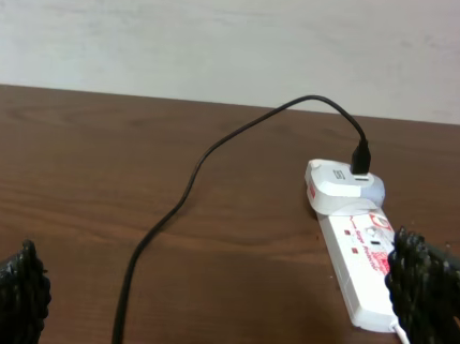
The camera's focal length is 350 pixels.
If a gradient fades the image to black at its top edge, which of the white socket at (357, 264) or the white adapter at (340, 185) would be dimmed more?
the white adapter
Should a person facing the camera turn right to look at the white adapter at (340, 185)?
no
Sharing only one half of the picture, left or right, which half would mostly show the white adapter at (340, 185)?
right
